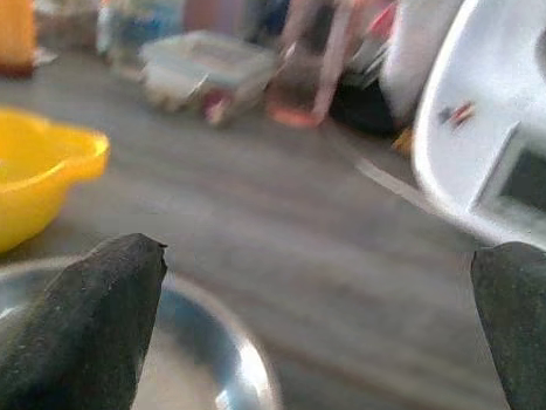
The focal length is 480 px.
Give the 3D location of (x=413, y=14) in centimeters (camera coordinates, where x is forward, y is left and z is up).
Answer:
(54.9, -16.0, 21.6)

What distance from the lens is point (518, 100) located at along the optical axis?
0.408 meters

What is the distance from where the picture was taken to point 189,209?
33.9 centimetres

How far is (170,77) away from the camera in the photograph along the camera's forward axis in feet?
1.447

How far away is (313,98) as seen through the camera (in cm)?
54.0

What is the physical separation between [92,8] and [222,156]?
299 millimetres

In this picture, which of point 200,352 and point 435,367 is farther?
point 435,367

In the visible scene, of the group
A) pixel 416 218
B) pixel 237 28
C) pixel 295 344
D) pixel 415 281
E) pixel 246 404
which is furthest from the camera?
pixel 237 28

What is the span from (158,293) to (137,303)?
0.048 feet

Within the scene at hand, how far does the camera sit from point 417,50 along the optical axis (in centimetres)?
56.4

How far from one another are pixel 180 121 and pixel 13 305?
296 mm

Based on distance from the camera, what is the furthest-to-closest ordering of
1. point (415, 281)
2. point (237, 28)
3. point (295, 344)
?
1. point (237, 28)
2. point (415, 281)
3. point (295, 344)

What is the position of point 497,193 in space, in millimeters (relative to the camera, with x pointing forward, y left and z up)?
(384, -181, 9)

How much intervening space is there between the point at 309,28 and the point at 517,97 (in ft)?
0.717

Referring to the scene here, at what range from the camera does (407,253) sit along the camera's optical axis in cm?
36.1

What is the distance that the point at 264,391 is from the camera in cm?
18.1

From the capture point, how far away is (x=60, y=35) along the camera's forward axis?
56.8 cm

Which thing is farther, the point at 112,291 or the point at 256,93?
the point at 256,93

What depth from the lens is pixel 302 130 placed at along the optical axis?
0.528 meters

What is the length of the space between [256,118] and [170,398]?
37.7 centimetres

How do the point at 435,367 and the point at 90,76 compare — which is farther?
the point at 90,76

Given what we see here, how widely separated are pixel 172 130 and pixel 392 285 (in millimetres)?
251

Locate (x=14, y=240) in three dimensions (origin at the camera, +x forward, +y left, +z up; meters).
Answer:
(0.240, 0.133, -0.018)
